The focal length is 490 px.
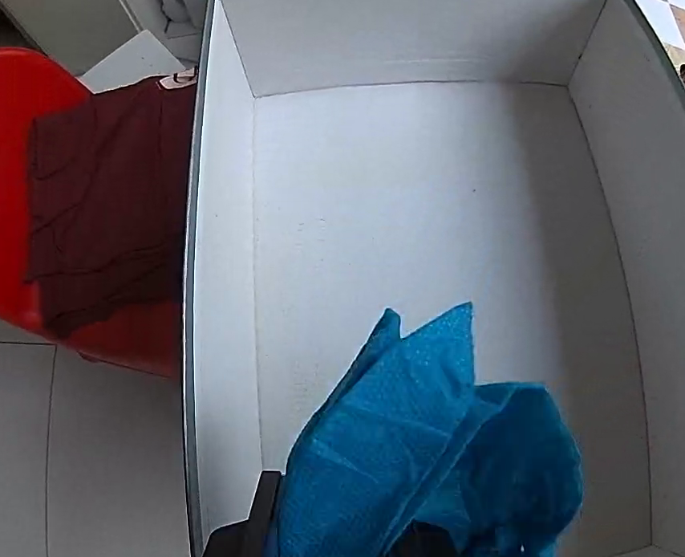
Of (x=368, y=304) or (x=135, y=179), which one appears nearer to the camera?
(x=368, y=304)

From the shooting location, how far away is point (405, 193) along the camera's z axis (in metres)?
0.26

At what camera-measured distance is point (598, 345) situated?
9.03 inches

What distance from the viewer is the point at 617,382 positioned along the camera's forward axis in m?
0.22

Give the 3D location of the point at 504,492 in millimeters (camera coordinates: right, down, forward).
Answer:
(37, 47, 99)

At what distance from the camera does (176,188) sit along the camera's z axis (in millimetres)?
550

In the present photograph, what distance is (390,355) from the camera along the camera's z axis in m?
0.10

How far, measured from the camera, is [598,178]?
0.26 metres

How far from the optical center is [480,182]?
10.26 inches

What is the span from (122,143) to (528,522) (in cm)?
61.3

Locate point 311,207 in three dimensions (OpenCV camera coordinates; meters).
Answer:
(-0.016, -0.038, 0.260)

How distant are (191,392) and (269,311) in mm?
107

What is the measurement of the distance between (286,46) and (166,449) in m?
0.71

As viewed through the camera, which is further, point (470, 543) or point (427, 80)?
point (427, 80)

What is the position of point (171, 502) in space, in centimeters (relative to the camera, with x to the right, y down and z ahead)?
(-29.2, 37.2, 73.6)

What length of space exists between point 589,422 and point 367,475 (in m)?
0.18

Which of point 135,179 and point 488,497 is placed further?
point 135,179

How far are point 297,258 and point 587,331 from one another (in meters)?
0.15

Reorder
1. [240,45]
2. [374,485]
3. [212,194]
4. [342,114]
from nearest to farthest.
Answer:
[374,485] → [212,194] → [240,45] → [342,114]

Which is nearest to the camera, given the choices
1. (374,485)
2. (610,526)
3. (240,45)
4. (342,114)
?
(374,485)

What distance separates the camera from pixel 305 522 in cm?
8.8

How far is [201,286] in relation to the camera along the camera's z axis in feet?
0.52

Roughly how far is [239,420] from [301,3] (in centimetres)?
20.0
